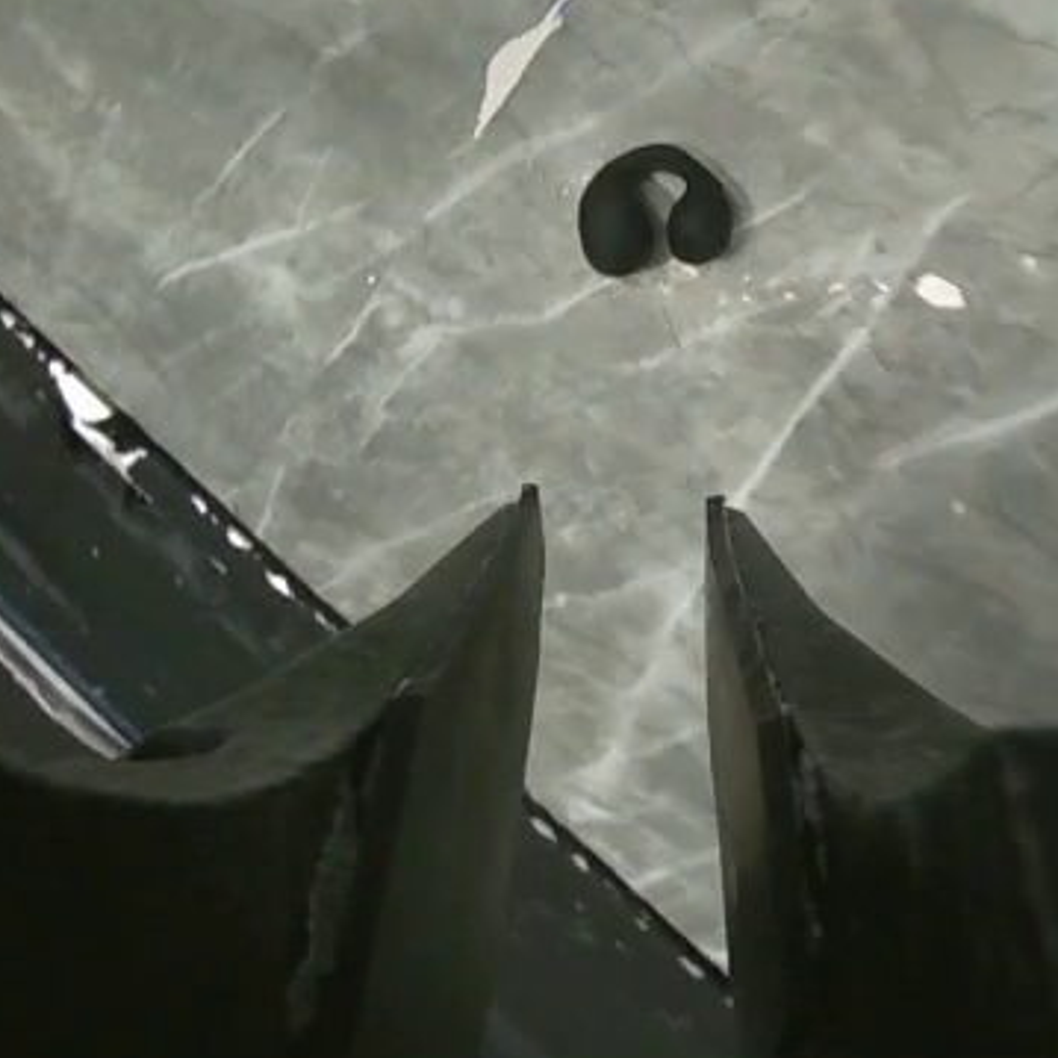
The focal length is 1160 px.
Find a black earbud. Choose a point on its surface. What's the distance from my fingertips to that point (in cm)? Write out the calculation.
Where the fingertips would meet: pixel (619, 533), depth ~ 14.9 cm
Black earbud: pixel (652, 210), depth ~ 21.0 cm
Forward = object depth - fingertip depth = 21.0 - 14.9 = 6.1 cm
Right of the fingertips ~ 0.4 cm
Down from the fingertips ~ -5.1 cm
Distance = sqrt(forward**2 + right**2 + down**2) = sqrt(6.1**2 + 0.4**2 + (-5.1)**2) = 8.0 cm
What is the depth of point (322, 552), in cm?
24.7
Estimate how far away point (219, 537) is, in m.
0.25
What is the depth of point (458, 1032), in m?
0.09
